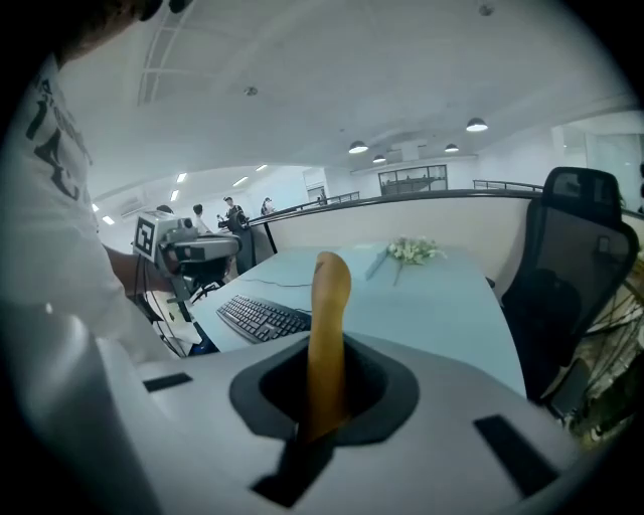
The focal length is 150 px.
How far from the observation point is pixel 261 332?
392 millimetres

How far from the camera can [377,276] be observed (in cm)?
57.5

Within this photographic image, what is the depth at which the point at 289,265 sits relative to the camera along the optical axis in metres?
0.86

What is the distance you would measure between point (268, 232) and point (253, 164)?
2916 mm

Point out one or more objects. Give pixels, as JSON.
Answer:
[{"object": "black office chair", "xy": [564, 292]}]

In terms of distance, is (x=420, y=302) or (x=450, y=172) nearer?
(x=420, y=302)

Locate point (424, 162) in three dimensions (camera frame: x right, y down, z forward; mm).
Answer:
(3941, -3838, 5038)

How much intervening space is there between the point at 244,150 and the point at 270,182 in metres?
3.28

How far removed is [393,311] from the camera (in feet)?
1.30

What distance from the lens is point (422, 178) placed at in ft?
17.55

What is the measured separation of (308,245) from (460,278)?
927 mm

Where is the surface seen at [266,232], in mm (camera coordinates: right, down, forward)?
(-541, -198, 1254)

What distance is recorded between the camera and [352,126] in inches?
139.75

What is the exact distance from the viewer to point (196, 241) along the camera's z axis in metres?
0.20

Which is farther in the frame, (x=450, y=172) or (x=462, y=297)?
(x=450, y=172)

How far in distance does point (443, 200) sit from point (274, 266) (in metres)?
0.99

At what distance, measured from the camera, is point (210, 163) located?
7.099 feet

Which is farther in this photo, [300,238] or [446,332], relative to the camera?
[300,238]
